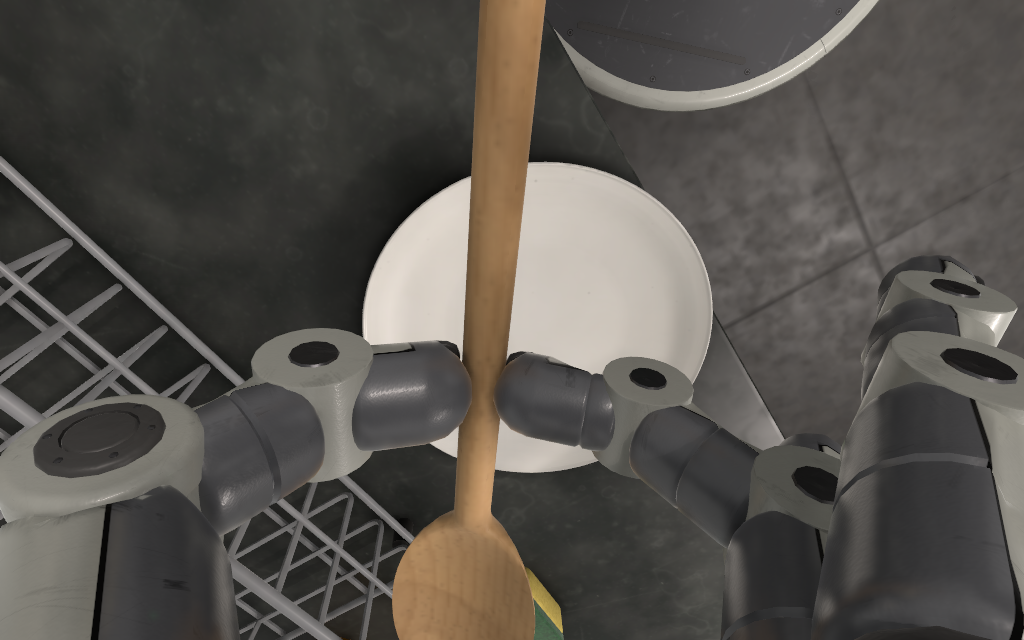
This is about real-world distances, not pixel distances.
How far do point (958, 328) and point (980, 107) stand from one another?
52.73 inches

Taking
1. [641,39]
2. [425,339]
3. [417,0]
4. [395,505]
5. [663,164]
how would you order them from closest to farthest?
[417,0] < [425,339] < [395,505] < [641,39] < [663,164]

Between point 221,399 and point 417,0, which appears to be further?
point 417,0

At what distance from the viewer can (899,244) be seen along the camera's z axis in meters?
1.201

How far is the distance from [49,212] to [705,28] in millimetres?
776

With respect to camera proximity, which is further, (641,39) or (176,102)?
(641,39)

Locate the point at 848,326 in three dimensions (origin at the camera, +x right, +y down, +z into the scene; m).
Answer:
(0.774, 0.015, 1.291)

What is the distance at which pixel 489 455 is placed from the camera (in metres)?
0.150

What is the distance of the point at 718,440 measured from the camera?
0.113 metres

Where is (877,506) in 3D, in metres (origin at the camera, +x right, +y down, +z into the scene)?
(0.040, 0.020, 0.061)

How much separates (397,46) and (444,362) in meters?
0.201

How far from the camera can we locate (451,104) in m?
0.281

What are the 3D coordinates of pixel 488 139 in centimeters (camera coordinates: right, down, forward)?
(-0.5, -3.6, 11.1)

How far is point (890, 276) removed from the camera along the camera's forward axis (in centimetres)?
14.0

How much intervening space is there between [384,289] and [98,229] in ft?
0.521

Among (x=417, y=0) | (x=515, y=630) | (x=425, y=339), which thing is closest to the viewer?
(x=515, y=630)

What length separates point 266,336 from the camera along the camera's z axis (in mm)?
339

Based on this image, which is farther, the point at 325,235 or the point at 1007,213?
the point at 1007,213

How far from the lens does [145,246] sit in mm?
311

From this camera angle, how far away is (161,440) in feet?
0.307

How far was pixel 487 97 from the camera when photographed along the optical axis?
0.108 m

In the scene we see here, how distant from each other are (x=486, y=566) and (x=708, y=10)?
2.661ft

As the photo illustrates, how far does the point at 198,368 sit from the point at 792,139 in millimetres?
1126
